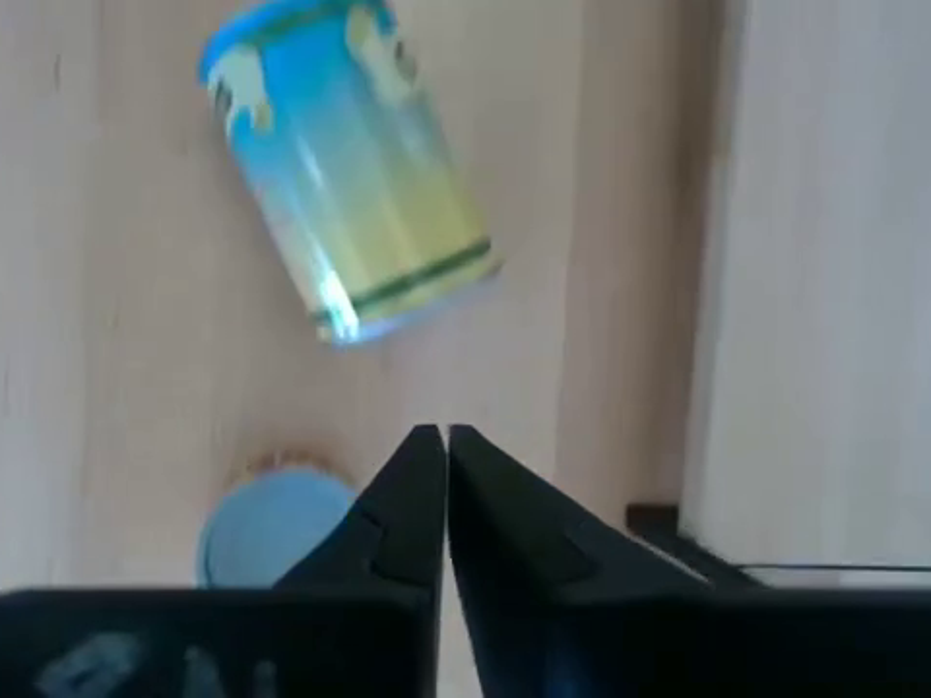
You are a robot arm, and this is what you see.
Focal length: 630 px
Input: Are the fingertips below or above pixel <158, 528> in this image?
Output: In the image, the fingertips are above pixel <158, 528>.
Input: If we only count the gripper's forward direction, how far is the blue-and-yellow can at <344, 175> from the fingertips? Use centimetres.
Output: The axial distance from the jaws to the blue-and-yellow can at <344, 175> is 9.1 centimetres.
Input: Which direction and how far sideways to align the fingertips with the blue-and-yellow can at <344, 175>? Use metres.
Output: Taken left-right from the claw, the blue-and-yellow can at <344, 175> is located 0.019 metres to the left.
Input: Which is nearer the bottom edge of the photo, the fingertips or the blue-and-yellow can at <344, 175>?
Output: The fingertips are nearer the bottom of the photo than the blue-and-yellow can at <344, 175>.
